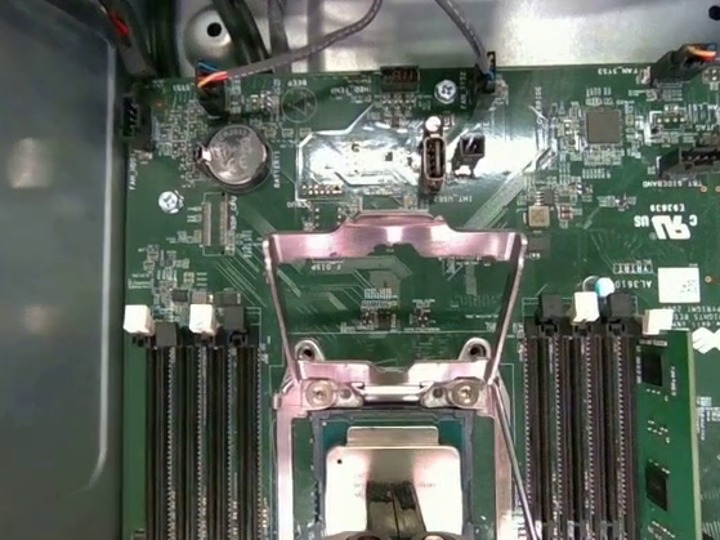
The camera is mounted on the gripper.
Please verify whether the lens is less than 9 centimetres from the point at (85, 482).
no

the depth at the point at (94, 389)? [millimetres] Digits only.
159

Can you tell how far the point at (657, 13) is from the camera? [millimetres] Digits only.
188

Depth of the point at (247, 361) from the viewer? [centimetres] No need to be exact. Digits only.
17

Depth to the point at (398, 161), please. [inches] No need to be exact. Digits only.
7

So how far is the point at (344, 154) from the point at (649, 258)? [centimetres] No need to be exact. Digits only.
11

